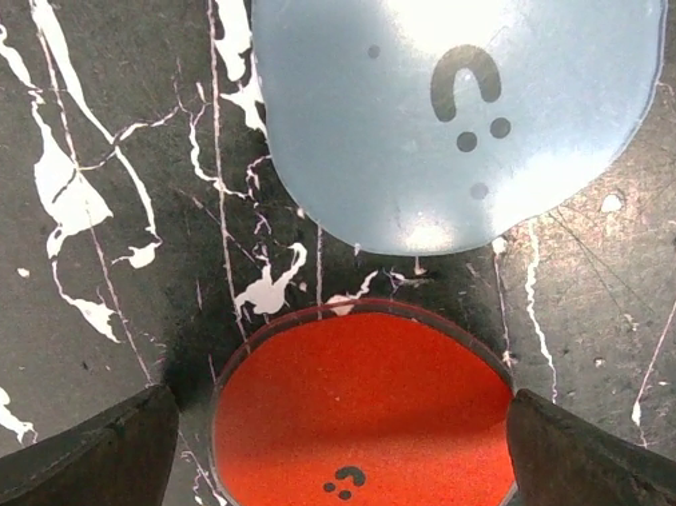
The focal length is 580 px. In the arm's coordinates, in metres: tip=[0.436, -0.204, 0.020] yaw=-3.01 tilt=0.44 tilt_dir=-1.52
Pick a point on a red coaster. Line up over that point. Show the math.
Red coaster: pixel (361, 450)
Spot straight below the gripper: (339, 394)
Offset right in the picture ≈ 0.006 m
Offset up in the picture ≈ -0.019 m
Picture right, in the arm's axes = (cos(yaw), sin(yaw)) = (cos(-3.01), sin(-3.01)) = (-0.991, -0.131)
Picture up, in the arm's axes = (-sin(yaw), cos(yaw)) = (0.131, -0.991)
Move = offset right · picture right + offset up · picture up = 0.006 · (-0.991, -0.131) + (-0.019) · (0.131, -0.991) = (-0.008, 0.018) m
New position = tip + move = (0.436, -0.204) + (-0.008, 0.018) = (0.428, -0.186) m
Length of the move = √((-0.008)² + 0.018²) = 0.01970 m
Already lined up (within 0.02 m)? 0.01970 < 0.02, so yes
